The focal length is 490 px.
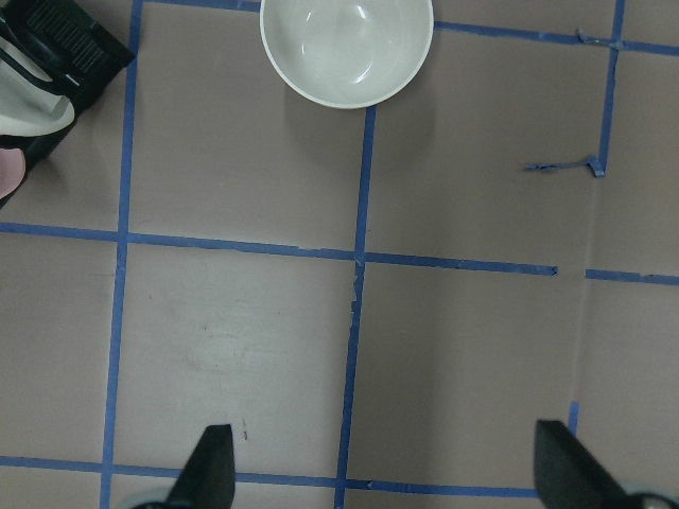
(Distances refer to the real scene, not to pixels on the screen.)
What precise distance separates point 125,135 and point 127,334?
0.20 meters

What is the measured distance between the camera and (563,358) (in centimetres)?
51.7

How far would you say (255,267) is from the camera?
19.75 inches

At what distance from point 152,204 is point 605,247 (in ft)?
1.53

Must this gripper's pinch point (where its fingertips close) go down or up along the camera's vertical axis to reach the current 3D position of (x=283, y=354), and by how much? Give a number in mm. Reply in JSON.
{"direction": "down", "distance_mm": 44}

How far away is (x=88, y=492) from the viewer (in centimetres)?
50.5

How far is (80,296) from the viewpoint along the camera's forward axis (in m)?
0.50

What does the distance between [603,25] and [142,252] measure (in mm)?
524

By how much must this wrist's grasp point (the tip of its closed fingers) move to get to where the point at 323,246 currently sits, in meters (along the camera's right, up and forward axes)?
(-0.032, 0.068, 0.343)

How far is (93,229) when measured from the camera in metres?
0.49

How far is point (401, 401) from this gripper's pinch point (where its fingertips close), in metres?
0.37

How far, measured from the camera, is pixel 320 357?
0.51m

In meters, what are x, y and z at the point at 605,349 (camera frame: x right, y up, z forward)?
(0.277, -0.098, 0.519)

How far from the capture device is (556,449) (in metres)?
0.13

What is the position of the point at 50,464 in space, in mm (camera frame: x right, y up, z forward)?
(-299, -214, 502)

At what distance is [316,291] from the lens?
0.51 meters

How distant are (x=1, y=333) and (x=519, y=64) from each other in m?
0.59

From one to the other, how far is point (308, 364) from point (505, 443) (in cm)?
22.6

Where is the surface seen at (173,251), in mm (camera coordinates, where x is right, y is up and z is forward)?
(-171, 5, 498)

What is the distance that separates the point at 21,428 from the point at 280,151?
387mm

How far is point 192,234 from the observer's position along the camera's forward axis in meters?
0.50

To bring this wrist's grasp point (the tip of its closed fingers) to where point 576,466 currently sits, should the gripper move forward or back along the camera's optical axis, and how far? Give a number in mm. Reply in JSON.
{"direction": "back", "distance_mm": 41}
